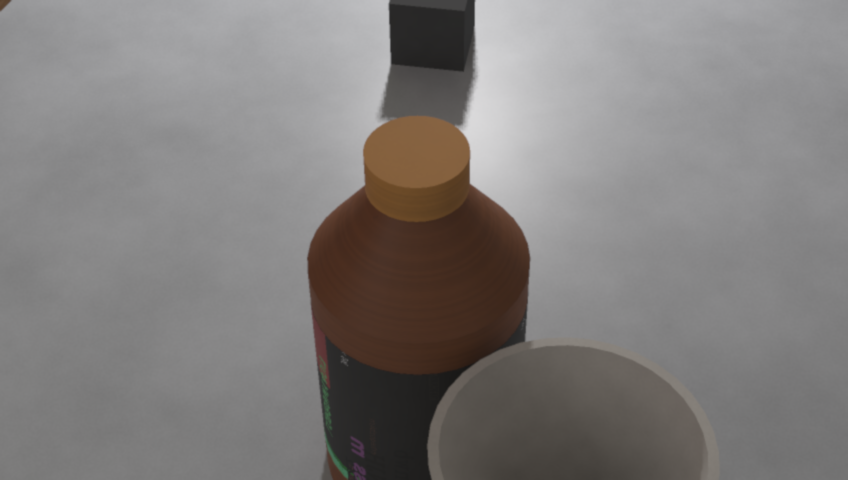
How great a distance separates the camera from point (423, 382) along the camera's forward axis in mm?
398

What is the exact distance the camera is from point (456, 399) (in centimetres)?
38.3

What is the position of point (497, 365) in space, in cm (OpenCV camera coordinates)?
(2.1, 3.6, 39.2)

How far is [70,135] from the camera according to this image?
1.961 feet

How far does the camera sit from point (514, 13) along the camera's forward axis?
657 millimetres

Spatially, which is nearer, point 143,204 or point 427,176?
point 427,176

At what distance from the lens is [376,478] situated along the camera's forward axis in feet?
1.441

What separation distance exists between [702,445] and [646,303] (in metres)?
0.157

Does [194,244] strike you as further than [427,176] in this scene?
Yes

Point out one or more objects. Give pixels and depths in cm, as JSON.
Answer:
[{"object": "bottle", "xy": [408, 296], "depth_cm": 38.3}]

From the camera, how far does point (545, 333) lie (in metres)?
0.516

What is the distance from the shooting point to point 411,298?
0.383 m

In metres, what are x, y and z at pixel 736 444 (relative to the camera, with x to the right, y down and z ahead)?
(0.111, 0.072, 0.479)

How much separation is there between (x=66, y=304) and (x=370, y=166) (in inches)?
8.06

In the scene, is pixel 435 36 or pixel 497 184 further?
pixel 435 36

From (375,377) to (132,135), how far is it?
0.801 feet

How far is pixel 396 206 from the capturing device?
37.3cm

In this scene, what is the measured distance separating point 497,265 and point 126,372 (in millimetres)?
179
